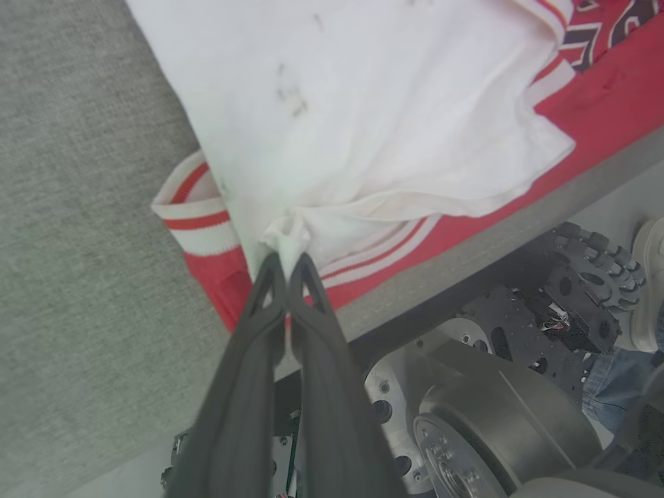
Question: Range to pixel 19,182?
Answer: ~8.4 cm

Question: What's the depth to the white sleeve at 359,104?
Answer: ~10.9 cm

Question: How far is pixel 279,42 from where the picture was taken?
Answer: ~10.1 cm

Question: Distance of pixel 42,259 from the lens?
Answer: ~9.0 cm

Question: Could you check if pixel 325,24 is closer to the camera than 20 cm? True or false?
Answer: True

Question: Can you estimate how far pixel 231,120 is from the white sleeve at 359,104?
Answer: ~4.1 cm

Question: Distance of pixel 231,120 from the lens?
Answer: ~10.0 cm

